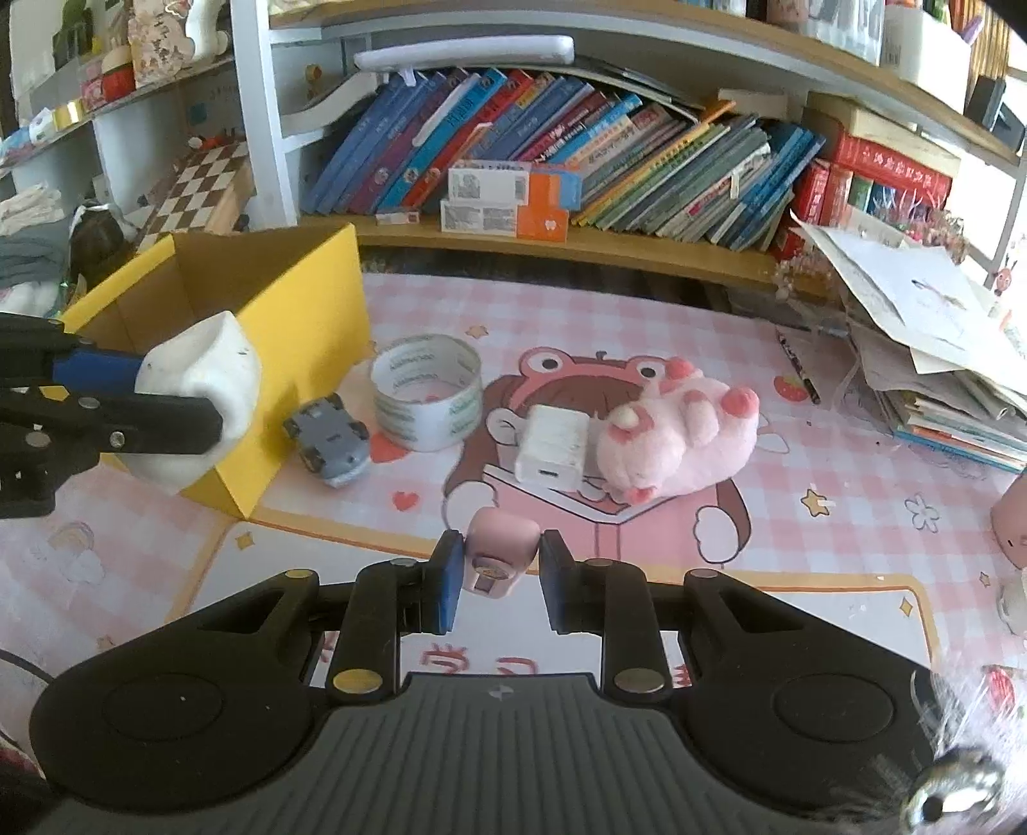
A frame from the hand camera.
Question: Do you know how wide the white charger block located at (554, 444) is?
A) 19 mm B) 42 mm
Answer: B) 42 mm

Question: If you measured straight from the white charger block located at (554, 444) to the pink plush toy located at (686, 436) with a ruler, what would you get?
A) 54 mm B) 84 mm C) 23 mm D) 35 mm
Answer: B) 84 mm

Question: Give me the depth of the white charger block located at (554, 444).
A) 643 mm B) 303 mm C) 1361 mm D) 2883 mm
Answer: B) 303 mm

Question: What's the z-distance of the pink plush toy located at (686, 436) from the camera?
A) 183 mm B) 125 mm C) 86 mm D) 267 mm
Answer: D) 267 mm

